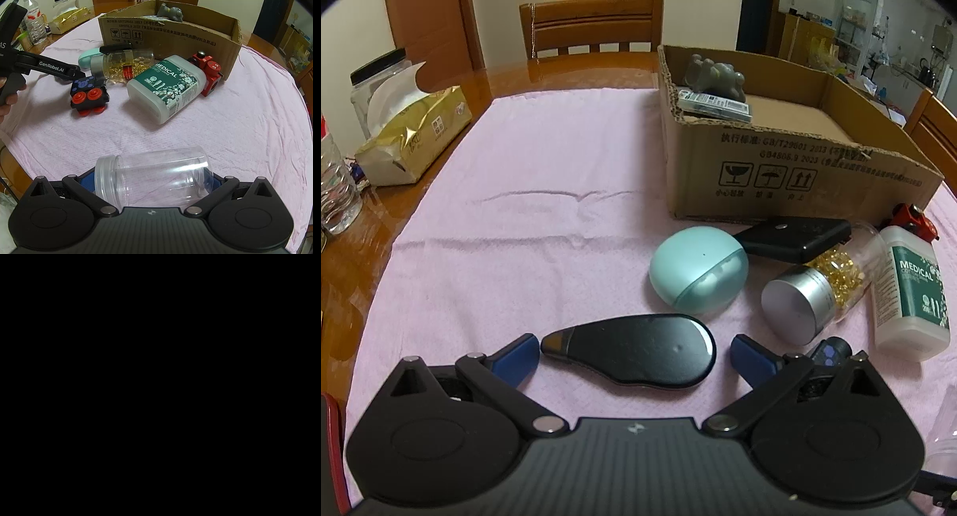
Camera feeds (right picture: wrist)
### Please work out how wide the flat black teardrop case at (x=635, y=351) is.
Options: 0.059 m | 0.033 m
0.033 m

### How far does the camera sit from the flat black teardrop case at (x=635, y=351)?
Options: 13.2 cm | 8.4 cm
13.2 cm

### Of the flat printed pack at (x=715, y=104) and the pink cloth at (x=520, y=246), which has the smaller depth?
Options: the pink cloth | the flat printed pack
the pink cloth

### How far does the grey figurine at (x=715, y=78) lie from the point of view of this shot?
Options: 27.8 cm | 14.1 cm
27.8 cm

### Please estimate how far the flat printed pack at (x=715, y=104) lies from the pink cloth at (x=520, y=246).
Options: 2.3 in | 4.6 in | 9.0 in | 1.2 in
9.0 in

